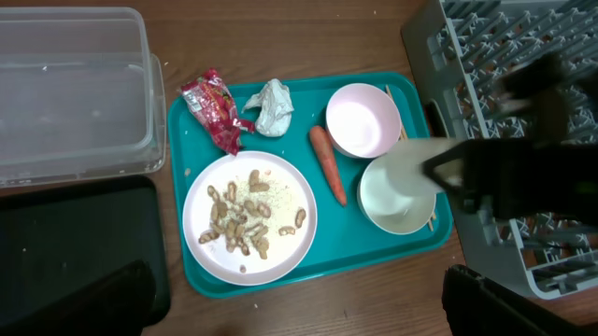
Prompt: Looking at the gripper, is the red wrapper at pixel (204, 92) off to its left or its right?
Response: left

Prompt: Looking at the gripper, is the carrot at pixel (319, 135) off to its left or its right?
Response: right

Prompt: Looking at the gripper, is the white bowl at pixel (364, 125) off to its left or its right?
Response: right

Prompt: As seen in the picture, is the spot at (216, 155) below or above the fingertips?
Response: above

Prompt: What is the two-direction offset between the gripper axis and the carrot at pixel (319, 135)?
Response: right: 2.8 centimeters, then down: 8.6 centimeters

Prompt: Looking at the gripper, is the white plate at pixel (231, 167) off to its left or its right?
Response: left

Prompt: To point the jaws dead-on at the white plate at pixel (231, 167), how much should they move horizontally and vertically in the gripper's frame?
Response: left: 10.1 centimeters, then down: 12.2 centimeters

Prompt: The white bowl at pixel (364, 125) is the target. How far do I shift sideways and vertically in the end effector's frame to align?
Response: right: 10.5 centimeters, then down: 8.2 centimeters

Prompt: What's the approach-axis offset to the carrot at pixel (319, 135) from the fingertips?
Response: about 36.5 centimeters

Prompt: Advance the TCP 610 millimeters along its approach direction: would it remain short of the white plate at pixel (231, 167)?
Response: no

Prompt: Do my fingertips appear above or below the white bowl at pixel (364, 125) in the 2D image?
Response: below

